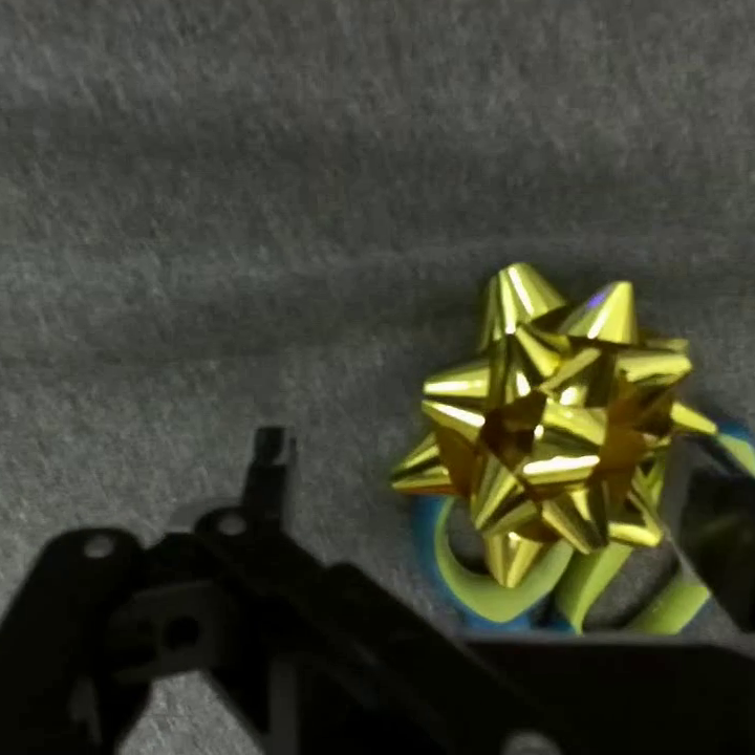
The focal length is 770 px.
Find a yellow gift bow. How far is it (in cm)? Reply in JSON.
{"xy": [558, 415], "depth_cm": 16.6}
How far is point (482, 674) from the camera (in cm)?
7.8
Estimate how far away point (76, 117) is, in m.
0.159
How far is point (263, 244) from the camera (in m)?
0.173
